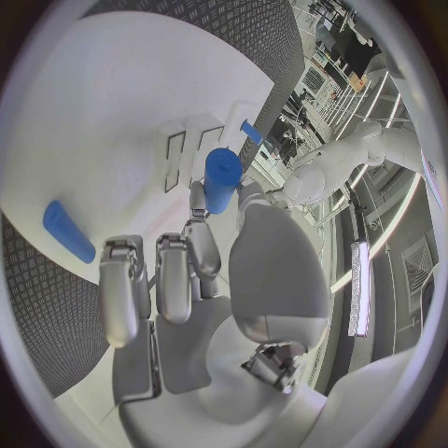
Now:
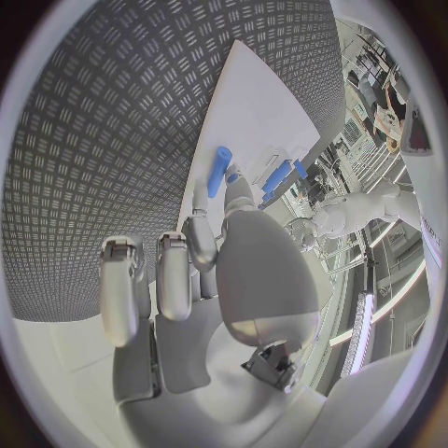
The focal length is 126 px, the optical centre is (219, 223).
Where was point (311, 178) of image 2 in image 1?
[279, 136]
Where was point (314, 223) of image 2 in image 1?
[287, 191]
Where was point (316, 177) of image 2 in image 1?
[285, 134]
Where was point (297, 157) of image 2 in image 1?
[245, 118]
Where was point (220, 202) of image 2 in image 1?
[138, 231]
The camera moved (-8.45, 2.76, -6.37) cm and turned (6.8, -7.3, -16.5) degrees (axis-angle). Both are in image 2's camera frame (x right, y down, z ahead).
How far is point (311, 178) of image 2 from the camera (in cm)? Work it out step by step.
Match in image 1: (279, 136)
Lens distortion: too large to triangulate
Depth ~ 144.1 cm
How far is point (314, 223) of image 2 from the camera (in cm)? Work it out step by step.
Match in image 1: (287, 191)
Lens distortion: too large to triangulate
Depth ~ 35.4 cm
